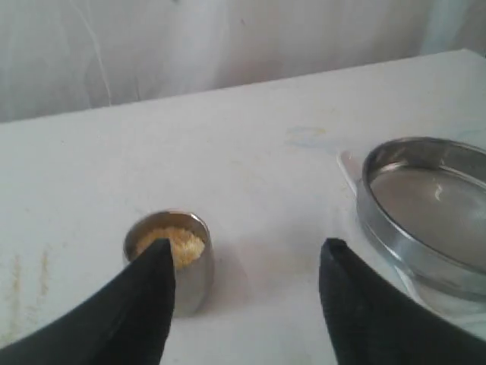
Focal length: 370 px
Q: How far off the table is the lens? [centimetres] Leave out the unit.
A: 29.7
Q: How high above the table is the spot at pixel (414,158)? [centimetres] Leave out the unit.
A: 2.4
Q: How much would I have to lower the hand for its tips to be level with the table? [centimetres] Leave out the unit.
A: 19.9
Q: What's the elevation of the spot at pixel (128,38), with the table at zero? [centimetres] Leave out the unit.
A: 7.8
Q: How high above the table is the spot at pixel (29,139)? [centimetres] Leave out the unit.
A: 0.0
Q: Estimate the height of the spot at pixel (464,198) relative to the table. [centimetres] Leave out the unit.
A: 0.0
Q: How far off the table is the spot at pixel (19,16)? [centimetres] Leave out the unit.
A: 12.6
